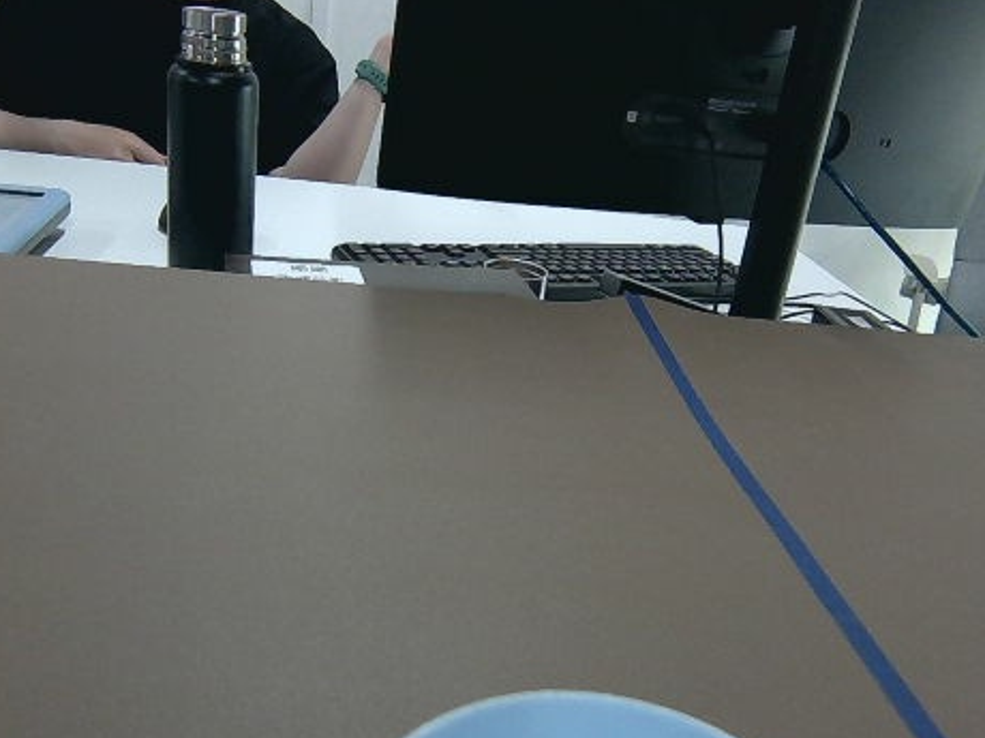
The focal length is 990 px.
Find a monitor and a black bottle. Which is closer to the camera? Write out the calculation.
Monitor: at (589, 54), depth: about 68.4 cm
Black bottle: at (210, 88), depth: about 76.2 cm
Compare the depths: 68.4 < 76.2
Answer: monitor
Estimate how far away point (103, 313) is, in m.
0.51
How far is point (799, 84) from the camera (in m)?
0.66
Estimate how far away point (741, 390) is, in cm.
53.5
